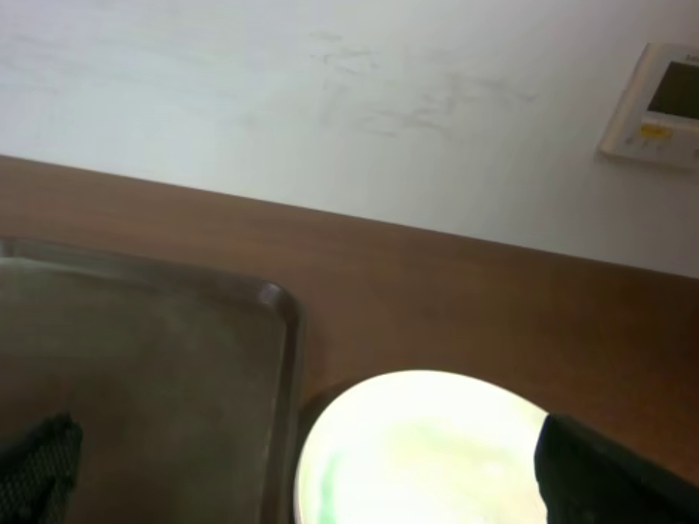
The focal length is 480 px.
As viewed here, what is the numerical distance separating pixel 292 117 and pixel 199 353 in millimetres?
337

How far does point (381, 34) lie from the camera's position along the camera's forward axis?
539mm

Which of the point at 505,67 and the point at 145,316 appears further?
the point at 505,67

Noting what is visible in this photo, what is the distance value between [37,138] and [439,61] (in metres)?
0.499

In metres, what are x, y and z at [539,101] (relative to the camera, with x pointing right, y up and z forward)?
(0.217, 0.185, 0.572)

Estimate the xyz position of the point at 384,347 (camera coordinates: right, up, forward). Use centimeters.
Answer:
(2.8, -7.2, 41.0)

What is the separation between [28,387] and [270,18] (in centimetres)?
44.1

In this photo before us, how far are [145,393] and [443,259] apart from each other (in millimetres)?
377

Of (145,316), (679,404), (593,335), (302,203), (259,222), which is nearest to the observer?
(145,316)

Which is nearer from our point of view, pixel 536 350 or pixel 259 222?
pixel 536 350

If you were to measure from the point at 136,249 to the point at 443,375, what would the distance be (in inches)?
12.24

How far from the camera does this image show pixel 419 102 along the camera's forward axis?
0.575 metres

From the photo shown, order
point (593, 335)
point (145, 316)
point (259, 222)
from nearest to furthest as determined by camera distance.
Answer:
point (145, 316), point (593, 335), point (259, 222)

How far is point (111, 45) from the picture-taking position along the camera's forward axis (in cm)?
52.8

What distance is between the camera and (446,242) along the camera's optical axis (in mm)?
626

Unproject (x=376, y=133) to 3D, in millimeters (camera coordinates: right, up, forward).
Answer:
(32, 156, 592)

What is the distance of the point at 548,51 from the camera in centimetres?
54.6

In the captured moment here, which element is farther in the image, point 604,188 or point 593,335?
point 604,188

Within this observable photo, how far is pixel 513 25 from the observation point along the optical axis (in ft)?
1.752

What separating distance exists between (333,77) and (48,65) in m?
0.338

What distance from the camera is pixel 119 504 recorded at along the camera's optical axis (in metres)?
0.241

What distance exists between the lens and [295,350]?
0.366 m

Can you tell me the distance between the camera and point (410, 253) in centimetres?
57.4
